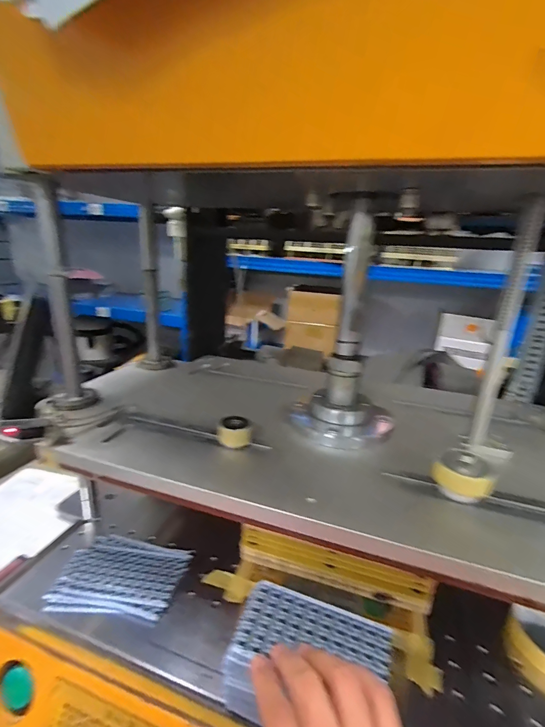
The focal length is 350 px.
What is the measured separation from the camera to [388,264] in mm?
1625

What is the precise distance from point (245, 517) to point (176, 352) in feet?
1.49

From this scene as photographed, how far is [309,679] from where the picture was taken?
22.1 cm

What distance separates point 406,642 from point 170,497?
275mm

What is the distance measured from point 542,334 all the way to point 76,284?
2.19 meters

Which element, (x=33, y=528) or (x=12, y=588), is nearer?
(x=12, y=588)

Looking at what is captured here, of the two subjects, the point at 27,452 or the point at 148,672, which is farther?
the point at 27,452

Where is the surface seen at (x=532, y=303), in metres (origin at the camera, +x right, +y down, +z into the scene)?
(0.445, -0.103, 0.605)

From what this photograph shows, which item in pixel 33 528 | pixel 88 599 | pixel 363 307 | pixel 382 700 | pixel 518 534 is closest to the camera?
pixel 382 700

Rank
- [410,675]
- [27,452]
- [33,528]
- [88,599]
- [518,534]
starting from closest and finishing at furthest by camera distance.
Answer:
[518,534] → [410,675] → [88,599] → [33,528] → [27,452]

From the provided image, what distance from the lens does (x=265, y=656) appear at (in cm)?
26.4

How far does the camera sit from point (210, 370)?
0.64m

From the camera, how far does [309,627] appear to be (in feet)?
0.95

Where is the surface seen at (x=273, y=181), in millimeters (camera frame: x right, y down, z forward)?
(2, -324, 626)

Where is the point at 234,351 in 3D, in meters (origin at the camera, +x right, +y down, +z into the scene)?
(-0.093, -0.030, 0.855)

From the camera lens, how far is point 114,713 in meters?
0.30

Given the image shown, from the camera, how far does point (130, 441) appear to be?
0.40 m

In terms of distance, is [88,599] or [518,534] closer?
[518,534]

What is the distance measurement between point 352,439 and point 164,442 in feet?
0.73

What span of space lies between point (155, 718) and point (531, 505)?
1.243 feet

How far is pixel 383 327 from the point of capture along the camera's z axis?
5.639 feet

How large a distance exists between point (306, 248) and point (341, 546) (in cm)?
163.6

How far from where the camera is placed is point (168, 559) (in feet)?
1.38
